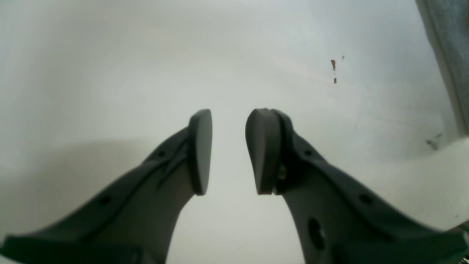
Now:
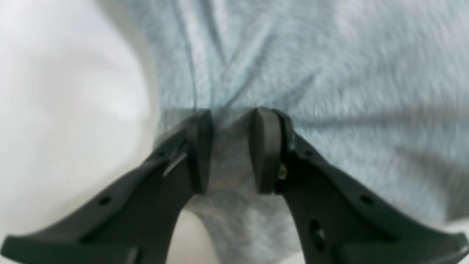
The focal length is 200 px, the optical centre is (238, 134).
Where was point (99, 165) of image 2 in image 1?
[254, 35]
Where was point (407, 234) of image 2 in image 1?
on the gripper
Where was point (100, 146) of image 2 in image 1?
[261, 24]
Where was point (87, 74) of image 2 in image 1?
out of view
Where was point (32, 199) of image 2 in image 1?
[199, 40]
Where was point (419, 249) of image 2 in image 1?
on the gripper
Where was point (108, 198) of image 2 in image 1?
on the gripper
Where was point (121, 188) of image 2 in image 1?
on the gripper
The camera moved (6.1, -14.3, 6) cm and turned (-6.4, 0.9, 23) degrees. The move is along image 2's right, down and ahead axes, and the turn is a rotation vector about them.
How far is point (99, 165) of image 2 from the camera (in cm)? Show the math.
Match in image 1: (254, 35)
Lens distortion: small
Corrected for the turn = (254, 35) rotated by (6.4, -0.9, -23) degrees = (205, 8)
Parallax in y = 8 - 165 = -157 px
Pixels from centre = 8 - 134 = -126 px
Depth = (focal length × move down - pixels from centre × move ahead) / parallax = (200 × (-14.3) - (-126) × 6) / (-157) = (-2860 - (-756)) / (-157) = -2104 / (-157) = 13.4 cm
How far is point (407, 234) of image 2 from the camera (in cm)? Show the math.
Match in image 1: it moves with the camera, so can't triangulate
Depth ≈ 4.7 cm
